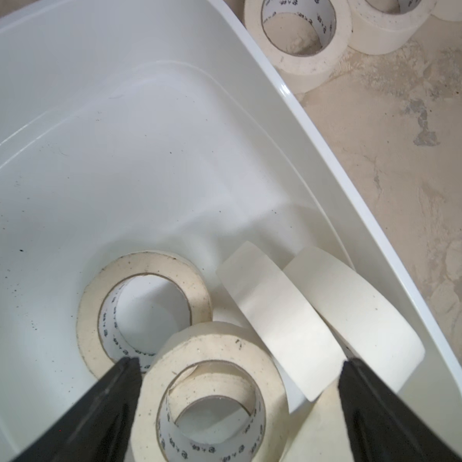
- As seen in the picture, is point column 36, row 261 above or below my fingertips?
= above
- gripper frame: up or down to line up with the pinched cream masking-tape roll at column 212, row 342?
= down
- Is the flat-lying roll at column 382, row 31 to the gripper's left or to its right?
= right
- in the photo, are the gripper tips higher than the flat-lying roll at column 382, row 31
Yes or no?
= no
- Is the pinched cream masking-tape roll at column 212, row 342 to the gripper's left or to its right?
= left
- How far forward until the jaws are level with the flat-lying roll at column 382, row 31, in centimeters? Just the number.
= 26.8
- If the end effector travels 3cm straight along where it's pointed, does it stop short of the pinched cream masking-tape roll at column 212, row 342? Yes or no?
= yes
